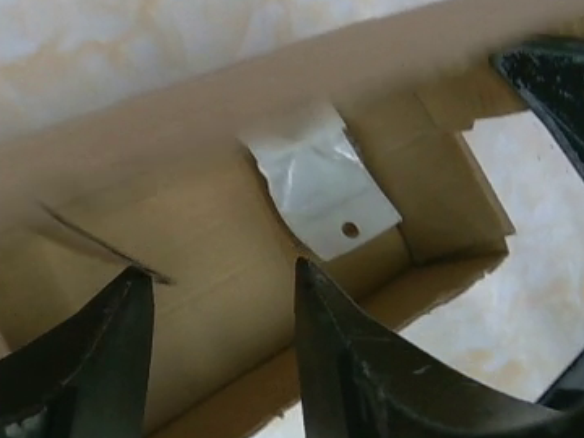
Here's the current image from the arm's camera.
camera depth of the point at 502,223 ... 11 inches.
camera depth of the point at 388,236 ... 12 inches.
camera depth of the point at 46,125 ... 9 inches.
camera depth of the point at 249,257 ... 10 inches.
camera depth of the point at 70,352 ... 3 inches.
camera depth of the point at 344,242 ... 11 inches.
